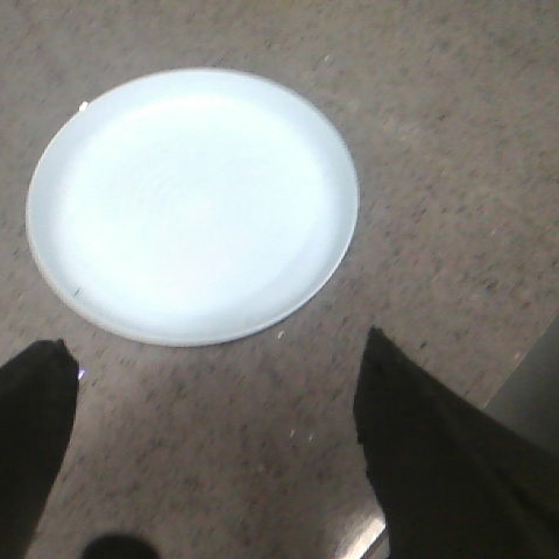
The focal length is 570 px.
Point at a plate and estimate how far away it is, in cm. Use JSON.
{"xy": [193, 198], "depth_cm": 33.6}
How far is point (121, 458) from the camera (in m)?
0.28
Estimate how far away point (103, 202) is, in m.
0.34
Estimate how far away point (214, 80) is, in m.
0.36
